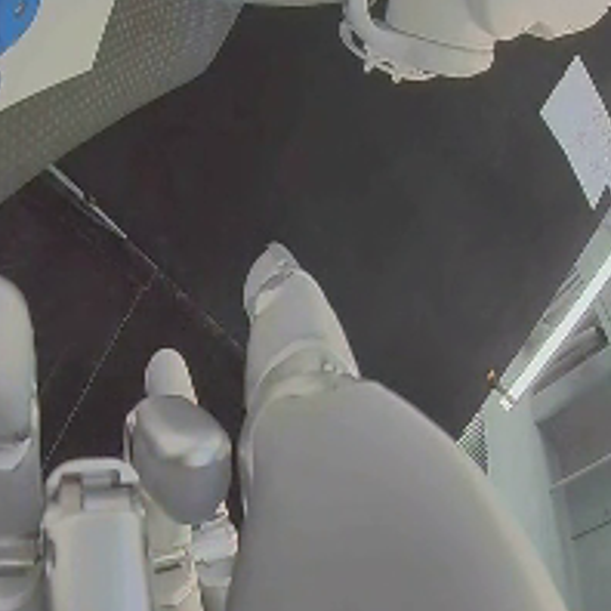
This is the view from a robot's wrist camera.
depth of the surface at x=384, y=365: 1.181 m
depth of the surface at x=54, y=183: 0.840 m
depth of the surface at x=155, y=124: 0.961 m
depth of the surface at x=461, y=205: 1.129 m
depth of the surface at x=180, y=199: 0.982 m
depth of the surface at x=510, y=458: 2.375 m
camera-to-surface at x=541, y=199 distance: 1.146 m
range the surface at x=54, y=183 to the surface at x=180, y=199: 0.297 m
